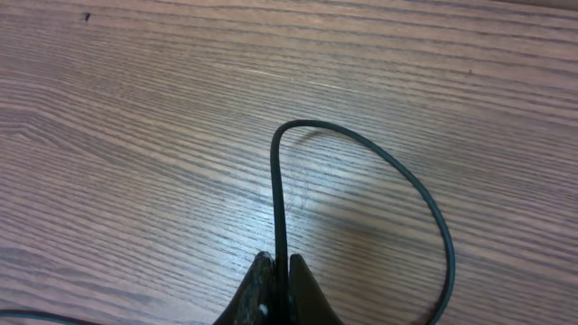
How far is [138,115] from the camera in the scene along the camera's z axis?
0.225m

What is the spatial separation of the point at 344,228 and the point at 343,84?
9.9 centimetres

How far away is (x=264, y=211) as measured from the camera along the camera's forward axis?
0.650 feet

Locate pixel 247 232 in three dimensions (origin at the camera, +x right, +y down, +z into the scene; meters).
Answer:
(-0.027, 0.048, 0.198)

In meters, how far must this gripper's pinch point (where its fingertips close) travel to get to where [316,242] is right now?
0.099

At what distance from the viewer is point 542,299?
0.167 metres

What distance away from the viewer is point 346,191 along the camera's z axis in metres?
0.193

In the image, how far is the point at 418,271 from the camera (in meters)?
0.179

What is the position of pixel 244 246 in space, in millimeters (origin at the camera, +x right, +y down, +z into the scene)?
(-28, 58, 196)

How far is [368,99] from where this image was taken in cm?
20.1

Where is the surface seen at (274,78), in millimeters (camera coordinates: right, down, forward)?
(-9, -60, 214)

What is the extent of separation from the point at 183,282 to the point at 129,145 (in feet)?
0.356

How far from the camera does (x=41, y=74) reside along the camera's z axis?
0.800ft

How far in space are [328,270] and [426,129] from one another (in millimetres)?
112

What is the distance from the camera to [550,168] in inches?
7.01

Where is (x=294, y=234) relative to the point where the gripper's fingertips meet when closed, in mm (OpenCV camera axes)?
(6, 13, 99)

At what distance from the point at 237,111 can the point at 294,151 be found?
0.169 ft

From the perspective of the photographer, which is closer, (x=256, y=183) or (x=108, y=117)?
(x=256, y=183)

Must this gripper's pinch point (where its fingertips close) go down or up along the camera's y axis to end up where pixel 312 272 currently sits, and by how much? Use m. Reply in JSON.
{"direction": "down", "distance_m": 0.037}

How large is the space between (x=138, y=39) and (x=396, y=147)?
0.712 ft

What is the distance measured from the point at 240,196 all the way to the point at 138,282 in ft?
0.306

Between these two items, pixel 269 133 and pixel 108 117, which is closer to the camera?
pixel 269 133

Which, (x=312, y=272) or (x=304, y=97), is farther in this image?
(x=304, y=97)

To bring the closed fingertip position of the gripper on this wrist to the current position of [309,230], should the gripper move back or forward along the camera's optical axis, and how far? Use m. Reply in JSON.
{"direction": "forward", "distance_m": 0.098}

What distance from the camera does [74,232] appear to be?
0.216 metres
